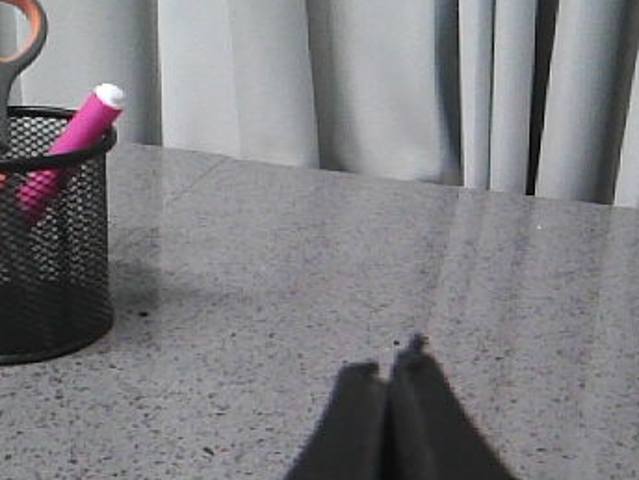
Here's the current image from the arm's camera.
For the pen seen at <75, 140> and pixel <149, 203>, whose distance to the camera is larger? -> Pixel <149, 203>.
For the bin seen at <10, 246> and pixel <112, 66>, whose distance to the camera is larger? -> Pixel <112, 66>.
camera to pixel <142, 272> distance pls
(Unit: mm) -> Roughly 523 millimeters.
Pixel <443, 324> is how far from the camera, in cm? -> Roughly 47.6 centimeters.
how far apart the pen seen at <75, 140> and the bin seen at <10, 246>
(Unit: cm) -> Roughly 5.7 centimeters.
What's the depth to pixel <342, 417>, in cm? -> Roughly 9.7 centimeters.
